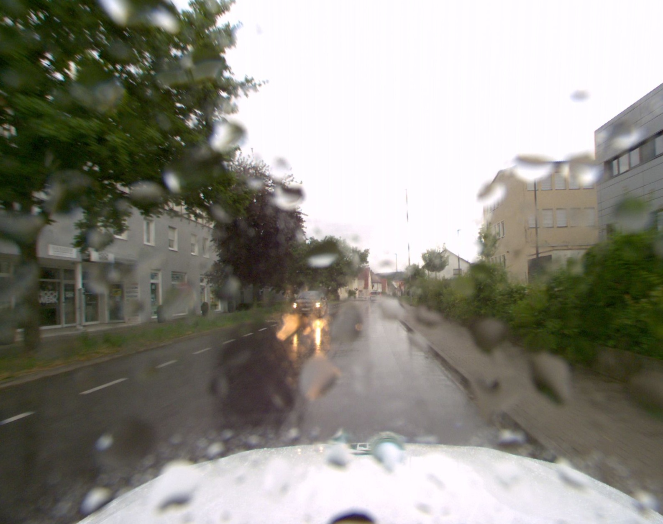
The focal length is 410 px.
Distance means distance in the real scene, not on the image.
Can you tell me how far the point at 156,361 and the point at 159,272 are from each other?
59.0 ft

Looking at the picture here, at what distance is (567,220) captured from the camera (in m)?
34.6

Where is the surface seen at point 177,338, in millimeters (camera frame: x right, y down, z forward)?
(-4765, 2393, 13000)

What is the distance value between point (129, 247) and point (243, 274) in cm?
606

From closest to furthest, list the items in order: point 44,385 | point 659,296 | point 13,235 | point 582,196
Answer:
point 659,296, point 44,385, point 13,235, point 582,196

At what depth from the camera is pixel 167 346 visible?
11852 mm

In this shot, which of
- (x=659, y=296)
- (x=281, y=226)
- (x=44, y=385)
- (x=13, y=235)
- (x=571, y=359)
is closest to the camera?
(x=659, y=296)

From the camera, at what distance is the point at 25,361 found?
28.4 ft

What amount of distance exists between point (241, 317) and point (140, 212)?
1016 cm

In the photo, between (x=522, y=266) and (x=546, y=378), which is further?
(x=522, y=266)

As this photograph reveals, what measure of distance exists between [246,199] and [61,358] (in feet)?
18.8

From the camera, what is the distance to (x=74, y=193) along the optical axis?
1003 centimetres

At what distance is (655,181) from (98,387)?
25920 millimetres

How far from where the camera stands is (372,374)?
23.4 ft

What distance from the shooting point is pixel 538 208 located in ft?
114

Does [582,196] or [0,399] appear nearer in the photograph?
[0,399]

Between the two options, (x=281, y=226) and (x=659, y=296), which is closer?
(x=659, y=296)

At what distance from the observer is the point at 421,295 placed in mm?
27137

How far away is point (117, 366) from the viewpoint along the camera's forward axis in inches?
339

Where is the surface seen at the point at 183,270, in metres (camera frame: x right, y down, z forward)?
(-10.04, 0.64, 28.76)

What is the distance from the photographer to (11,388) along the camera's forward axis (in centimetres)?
689

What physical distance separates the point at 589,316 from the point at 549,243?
3212 cm

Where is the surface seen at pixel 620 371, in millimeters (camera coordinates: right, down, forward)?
(4168, 1553, 5418)
